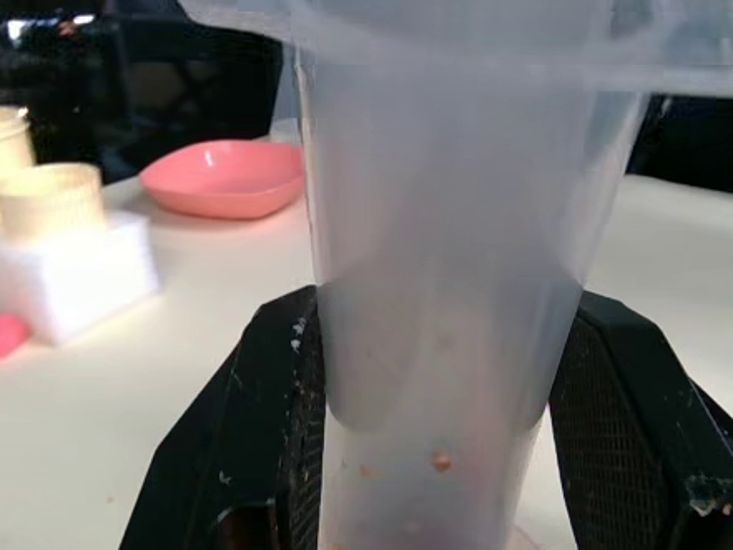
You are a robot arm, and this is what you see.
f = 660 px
i need the depth for the point at column 665, row 457
(Unit: m)
=> I'd estimate 0.063 meters.
Estimate, in the real 3D scene, the distance from the point at column 702, row 492 to the pink bowl @ column 223, row 176. (Unit: m)
=> That's roughly 0.607 meters.
Range to the pink bowl @ column 223, row 176? (Unit: m)
=> Depth: 0.632 meters.
Give me the direct distance from the point at column 665, row 457 to the point at column 396, row 311. (Unit: m)
=> Straight line: 0.031 meters.
How far from the camera would you say the point at column 396, row 311 is? (Unit: m)
=> 0.076 meters or so.
Quick one: depth of the point at column 324, row 384? (Unit: m)
=> It's 0.092 meters away.
